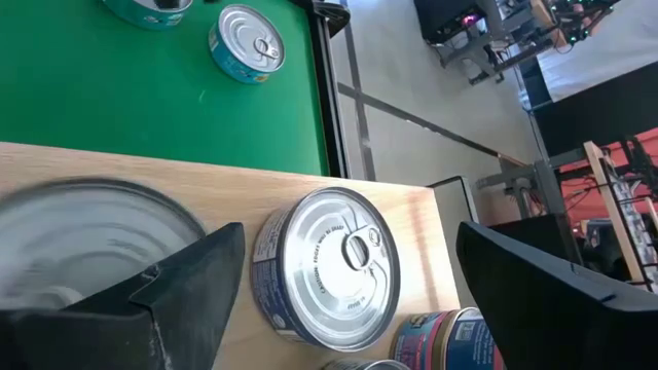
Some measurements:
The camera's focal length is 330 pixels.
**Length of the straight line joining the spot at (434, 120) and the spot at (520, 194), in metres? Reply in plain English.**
The segment joining the spot at (434, 120) and the spot at (520, 194) has a length of 0.956 m.

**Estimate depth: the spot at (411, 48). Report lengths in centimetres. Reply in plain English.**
In this image, the depth of the spot at (411, 48) is roughly 276.5 cm.

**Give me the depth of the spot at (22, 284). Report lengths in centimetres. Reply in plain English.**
The spot at (22, 284) is at a depth of 11.7 cm.

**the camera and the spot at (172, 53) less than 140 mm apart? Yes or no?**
No.

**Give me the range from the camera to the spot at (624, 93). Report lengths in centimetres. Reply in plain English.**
Along the camera's viewing axis, the spot at (624, 93) is 379.0 cm out.

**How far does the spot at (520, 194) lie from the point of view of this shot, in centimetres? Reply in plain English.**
In this image, the depth of the spot at (520, 194) is roughly 273.4 cm.

